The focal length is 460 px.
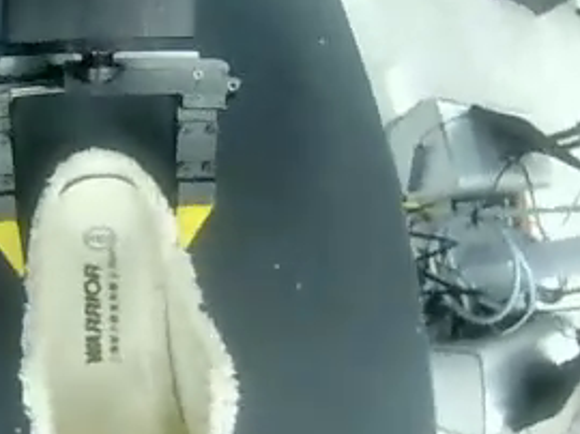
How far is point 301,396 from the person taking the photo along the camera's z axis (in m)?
0.271

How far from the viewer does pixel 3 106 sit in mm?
174

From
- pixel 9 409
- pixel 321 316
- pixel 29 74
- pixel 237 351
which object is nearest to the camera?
pixel 29 74

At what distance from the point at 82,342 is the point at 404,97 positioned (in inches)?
53.00

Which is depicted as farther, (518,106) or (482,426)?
(518,106)

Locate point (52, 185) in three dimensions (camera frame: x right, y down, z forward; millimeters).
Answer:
(-116, -20, 205)

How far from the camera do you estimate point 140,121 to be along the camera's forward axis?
26.8 cm

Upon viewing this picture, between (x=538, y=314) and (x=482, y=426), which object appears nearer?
(x=482, y=426)

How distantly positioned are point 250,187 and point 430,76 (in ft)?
4.510

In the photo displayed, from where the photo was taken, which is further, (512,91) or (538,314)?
(512,91)

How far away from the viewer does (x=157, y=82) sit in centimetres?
19.3

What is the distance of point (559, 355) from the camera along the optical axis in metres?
0.999

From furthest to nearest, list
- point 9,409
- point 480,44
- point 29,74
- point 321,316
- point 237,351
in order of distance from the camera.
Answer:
point 480,44, point 321,316, point 237,351, point 9,409, point 29,74

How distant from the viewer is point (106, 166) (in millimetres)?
216

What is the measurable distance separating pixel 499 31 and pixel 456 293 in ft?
4.497

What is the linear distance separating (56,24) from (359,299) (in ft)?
0.795

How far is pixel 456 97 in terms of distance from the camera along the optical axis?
150.2cm

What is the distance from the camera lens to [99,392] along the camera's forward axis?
198mm

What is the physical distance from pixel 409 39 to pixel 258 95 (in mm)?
1362

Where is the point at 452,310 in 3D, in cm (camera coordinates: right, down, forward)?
(40.7, 20.9, 106.1)

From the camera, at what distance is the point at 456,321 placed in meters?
1.052

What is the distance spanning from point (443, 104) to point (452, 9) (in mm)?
951

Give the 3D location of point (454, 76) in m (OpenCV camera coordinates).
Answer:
(0.607, -0.526, 1.528)
